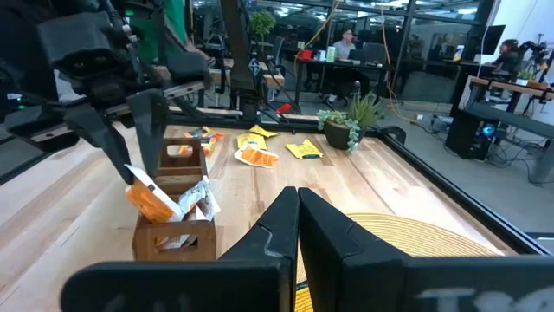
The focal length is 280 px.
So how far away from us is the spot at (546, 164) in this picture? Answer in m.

2.64 m

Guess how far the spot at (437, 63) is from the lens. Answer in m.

4.39 m

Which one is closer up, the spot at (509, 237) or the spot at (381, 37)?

the spot at (509, 237)

